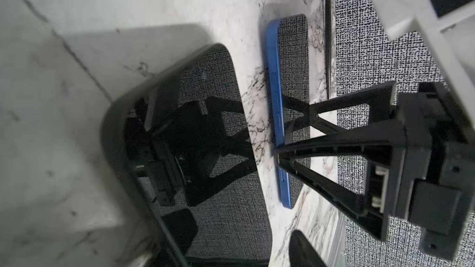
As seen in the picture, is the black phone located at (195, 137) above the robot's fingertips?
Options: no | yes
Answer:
yes
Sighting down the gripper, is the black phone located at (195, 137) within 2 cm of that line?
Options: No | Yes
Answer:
No
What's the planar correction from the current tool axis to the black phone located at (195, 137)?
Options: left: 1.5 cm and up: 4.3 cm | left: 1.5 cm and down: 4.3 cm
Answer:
left: 1.5 cm and up: 4.3 cm
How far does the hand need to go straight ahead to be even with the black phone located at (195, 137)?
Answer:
1.5 cm
